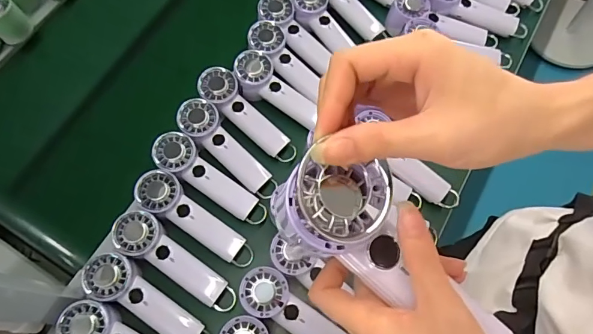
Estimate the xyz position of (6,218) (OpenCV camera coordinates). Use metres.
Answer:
(-0.516, 0.091, 0.741)

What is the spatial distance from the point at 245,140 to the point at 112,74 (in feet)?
1.103

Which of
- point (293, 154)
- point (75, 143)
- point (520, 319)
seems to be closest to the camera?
point (520, 319)

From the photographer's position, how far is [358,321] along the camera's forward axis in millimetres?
245

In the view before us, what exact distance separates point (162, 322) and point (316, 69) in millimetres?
468

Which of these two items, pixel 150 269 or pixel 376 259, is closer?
pixel 376 259

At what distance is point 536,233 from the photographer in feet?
1.382

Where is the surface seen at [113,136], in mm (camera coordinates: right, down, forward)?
(-343, -58, 779)

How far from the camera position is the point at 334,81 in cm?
21.6

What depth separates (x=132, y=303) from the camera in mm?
559

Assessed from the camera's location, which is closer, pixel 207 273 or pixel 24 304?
pixel 24 304

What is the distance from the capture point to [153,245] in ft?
1.905

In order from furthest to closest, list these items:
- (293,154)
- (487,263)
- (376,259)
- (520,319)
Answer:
(293,154), (487,263), (520,319), (376,259)

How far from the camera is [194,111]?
2.106ft

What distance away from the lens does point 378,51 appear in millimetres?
212

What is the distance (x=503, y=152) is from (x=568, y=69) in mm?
1737

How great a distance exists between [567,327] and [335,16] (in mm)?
614

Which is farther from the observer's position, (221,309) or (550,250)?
(221,309)

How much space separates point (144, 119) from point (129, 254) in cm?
31.2

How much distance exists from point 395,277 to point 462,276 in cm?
5.0

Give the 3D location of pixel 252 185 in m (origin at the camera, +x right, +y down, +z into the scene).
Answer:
(-0.068, 0.029, 0.641)

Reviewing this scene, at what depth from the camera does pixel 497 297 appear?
397mm

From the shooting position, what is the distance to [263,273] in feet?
1.815
